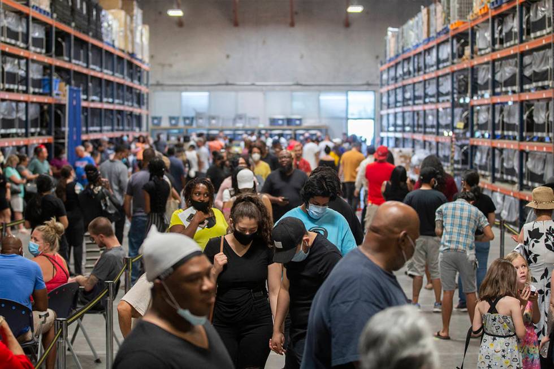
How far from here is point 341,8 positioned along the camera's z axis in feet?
111

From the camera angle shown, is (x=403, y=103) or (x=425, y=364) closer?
(x=425, y=364)

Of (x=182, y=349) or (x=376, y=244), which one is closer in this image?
(x=182, y=349)

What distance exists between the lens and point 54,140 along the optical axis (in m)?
17.1

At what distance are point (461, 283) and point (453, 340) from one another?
113 centimetres

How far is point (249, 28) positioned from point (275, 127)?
5627mm

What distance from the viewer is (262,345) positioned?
474cm

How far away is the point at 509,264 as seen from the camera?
17.3 ft

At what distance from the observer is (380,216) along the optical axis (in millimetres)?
2865

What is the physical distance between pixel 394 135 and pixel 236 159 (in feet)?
55.7

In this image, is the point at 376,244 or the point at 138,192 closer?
the point at 376,244

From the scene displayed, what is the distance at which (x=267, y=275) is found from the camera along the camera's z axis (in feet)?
16.0

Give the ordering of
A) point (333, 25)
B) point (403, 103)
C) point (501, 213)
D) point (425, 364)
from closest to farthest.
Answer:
point (425, 364), point (501, 213), point (403, 103), point (333, 25)

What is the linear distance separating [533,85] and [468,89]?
429 cm

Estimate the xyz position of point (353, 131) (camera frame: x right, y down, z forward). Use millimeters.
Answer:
(3669, -2518, 34312)

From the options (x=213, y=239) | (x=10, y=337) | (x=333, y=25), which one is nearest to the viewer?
(x=10, y=337)

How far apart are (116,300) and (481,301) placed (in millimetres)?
5399

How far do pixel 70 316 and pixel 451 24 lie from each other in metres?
13.6

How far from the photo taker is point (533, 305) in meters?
5.55

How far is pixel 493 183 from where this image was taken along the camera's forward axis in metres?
14.6

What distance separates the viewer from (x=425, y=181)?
26.1ft

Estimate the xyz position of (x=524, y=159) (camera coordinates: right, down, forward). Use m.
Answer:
(4.52, -0.45, 13.08)

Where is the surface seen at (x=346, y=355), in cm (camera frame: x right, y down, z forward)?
(26, 64, 271)
